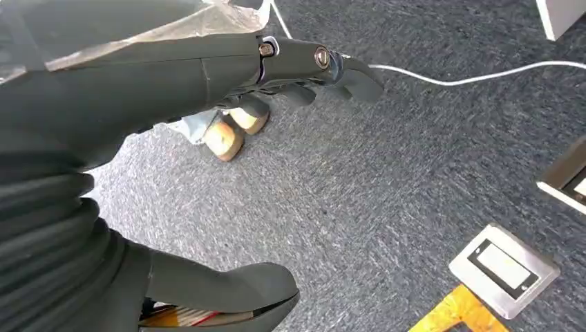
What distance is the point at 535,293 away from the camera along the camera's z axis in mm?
464

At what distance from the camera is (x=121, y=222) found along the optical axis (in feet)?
3.683

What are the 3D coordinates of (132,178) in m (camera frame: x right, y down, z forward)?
(-0.681, 0.046, 1.207)

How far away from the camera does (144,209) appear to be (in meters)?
1.082

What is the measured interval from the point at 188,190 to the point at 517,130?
0.916 meters

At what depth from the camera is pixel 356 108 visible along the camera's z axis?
2.567 ft

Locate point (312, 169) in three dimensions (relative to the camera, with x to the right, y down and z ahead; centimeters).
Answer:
(3.8, 0.4, 77.6)

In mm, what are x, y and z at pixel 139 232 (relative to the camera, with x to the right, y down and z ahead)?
(-564, 228, 1043)

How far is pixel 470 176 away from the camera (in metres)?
0.579

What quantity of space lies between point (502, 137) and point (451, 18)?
1.186 feet

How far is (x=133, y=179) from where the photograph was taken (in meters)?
1.196

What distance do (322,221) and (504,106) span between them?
0.454m

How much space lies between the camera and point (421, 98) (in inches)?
27.54

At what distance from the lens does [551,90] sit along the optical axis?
566 millimetres

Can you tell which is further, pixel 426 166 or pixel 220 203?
pixel 220 203

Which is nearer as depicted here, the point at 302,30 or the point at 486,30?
the point at 486,30

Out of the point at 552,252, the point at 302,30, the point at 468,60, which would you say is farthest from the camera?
the point at 302,30

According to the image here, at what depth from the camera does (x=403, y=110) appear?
0.711 m

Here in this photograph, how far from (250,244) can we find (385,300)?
0.369 metres

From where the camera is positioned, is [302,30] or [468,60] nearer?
[468,60]

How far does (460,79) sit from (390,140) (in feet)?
0.670

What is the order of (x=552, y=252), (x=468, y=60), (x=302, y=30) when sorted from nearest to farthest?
(x=552, y=252)
(x=468, y=60)
(x=302, y=30)

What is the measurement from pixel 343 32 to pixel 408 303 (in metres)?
0.774
